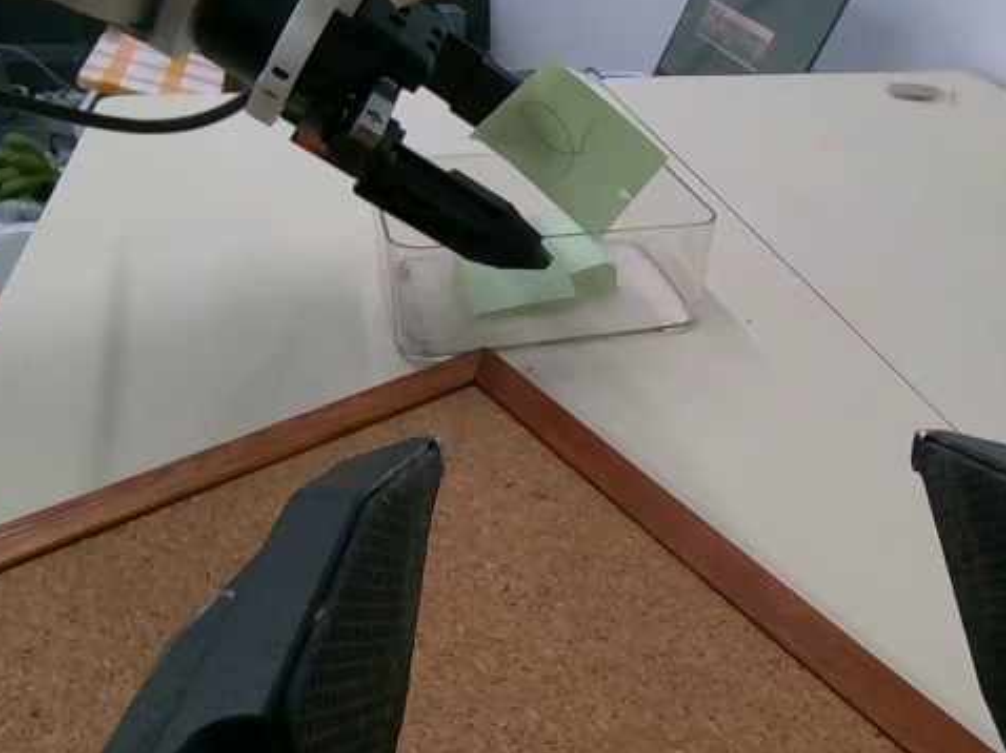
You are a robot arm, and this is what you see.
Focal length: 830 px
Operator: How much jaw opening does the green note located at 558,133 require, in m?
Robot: 0.045 metres
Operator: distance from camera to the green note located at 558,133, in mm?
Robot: 343 millimetres
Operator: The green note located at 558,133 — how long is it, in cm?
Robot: 6.5 centimetres
